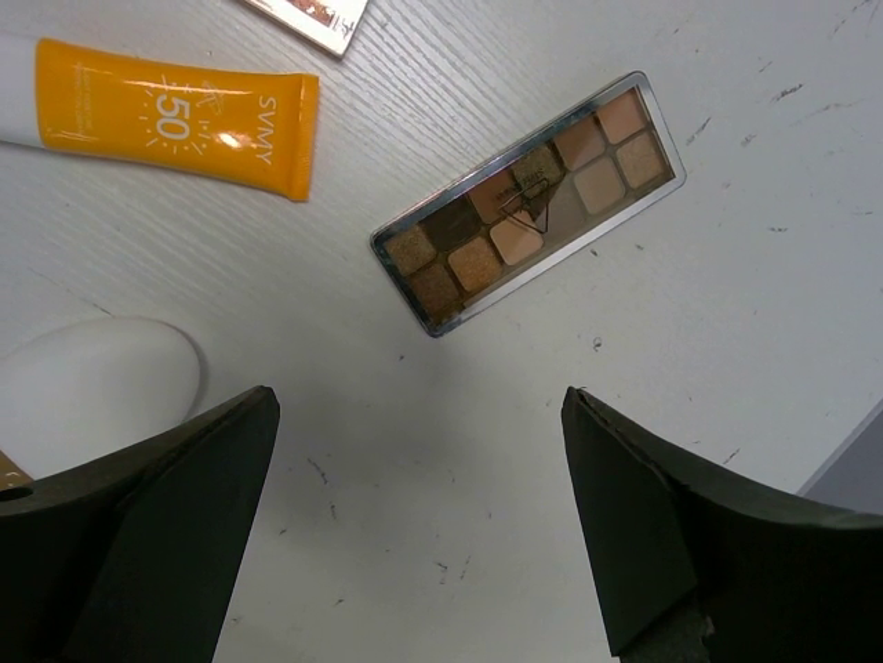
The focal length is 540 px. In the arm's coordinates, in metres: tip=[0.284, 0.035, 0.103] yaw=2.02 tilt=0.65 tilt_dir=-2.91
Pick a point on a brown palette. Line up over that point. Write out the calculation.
Brown palette: pixel (449, 256)
Where the gripper would land: (393, 323)
Offset right in the image ≈ 0.023 m
Offset up in the image ≈ 0.030 m
Image right, in the arm's axes = (cos(yaw), sin(yaw)) = (cos(2.02), sin(2.02)) = (-0.434, 0.901)
Image up, in the arm's axes = (-sin(yaw), cos(yaw)) = (-0.901, -0.434)
Move = offset right × image right + offset up × image up = 0.023 × (-0.434, 0.901) + 0.030 × (-0.901, -0.434) = (-0.037, 0.008) m
Goal = tip + move = (0.284, 0.035) + (-0.037, 0.008) = (0.247, 0.043) m
Length of the move = √((-0.037)² + 0.008²) = 0.038 m
Already lined up (within 0.02 m)? 0.038 ≥ 0.02, so no
